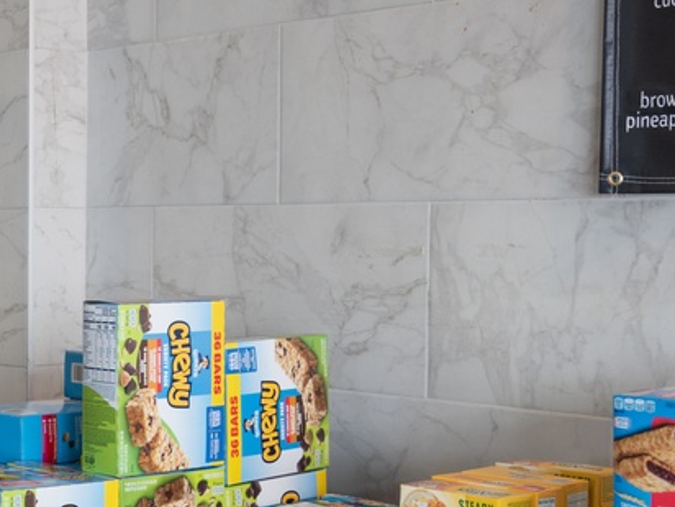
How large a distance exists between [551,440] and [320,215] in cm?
58

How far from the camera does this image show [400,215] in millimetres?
2352

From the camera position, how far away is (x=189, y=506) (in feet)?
6.74

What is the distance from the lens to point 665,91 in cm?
201

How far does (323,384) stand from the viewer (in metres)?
2.27

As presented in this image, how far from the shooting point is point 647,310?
2.05 m

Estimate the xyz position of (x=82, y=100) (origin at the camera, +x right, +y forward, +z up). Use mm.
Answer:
(-510, 2892, 306)

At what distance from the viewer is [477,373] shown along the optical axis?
7.39 ft

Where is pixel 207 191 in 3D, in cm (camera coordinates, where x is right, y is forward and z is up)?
(-24, 266, 11)

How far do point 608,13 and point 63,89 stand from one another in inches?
47.4

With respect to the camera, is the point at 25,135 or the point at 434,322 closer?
the point at 434,322

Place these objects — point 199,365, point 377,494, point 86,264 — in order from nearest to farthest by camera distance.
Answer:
point 199,365 < point 377,494 < point 86,264

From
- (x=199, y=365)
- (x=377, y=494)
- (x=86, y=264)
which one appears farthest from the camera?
(x=86, y=264)

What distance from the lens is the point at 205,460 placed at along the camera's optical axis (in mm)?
2075

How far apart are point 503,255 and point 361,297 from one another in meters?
0.29

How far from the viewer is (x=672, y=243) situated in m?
2.04

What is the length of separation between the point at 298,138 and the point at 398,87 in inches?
9.2

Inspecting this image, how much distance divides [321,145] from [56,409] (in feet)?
2.14

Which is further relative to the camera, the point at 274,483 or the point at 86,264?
the point at 86,264

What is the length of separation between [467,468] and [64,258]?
0.99 metres

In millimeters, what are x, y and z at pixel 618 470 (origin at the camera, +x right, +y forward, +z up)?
(292, 1529, -226)

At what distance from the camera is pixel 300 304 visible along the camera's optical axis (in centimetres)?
251

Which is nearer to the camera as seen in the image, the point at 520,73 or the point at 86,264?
the point at 520,73
